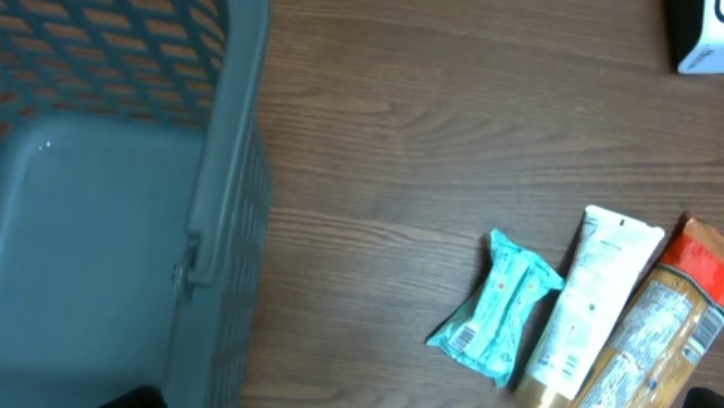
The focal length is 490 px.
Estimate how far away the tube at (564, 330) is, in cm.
47.4
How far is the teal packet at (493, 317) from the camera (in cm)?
44.9
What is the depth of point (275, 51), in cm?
48.6
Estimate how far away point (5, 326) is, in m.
0.414
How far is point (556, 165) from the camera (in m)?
0.500
